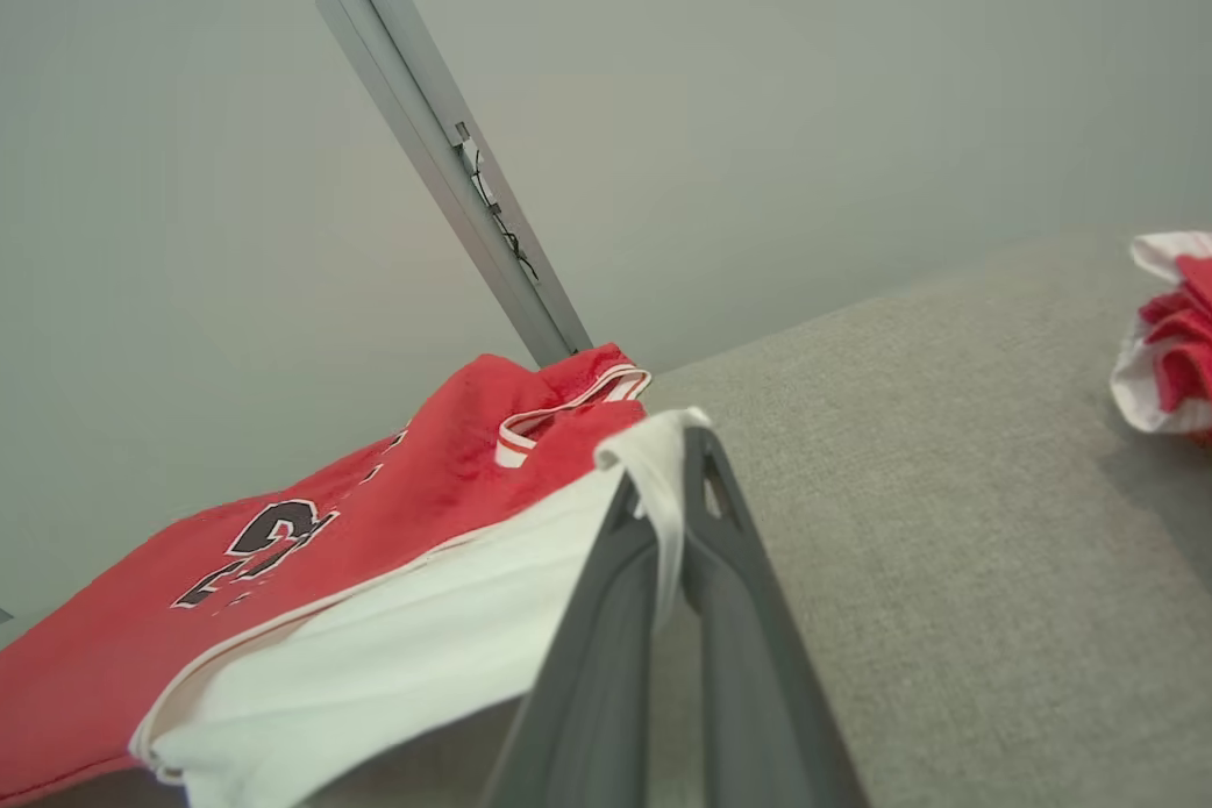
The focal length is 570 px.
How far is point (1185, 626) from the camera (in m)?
0.127
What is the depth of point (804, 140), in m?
0.503
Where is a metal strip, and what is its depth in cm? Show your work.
Location: (455, 176)
Opposite edges: (428, 189), (492, 150)
Span in pixels = √((492 - 428)² + (189 - 150)²) = 75 px
Physical span ≈ 6.8 cm
Depth = focal length · physical span / span in pixels = 570 · 6.8 / 75 = 51.7 cm
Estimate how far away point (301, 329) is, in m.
0.566
